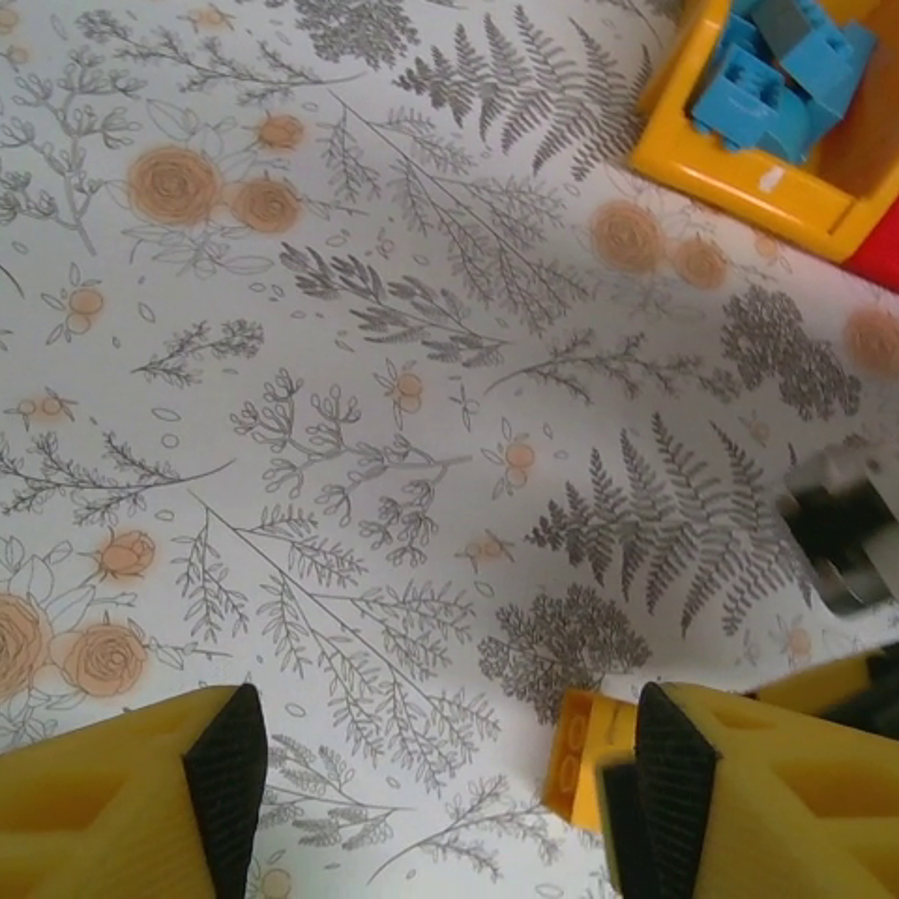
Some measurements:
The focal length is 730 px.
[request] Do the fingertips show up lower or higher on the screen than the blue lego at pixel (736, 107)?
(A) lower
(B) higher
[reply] A
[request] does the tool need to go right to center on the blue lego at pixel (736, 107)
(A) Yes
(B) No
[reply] A
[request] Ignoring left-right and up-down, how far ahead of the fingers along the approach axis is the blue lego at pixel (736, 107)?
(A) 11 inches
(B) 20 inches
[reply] A
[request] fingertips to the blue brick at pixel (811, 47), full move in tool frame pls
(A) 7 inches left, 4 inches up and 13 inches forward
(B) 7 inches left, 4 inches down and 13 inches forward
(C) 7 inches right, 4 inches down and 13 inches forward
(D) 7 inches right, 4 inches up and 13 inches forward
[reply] D
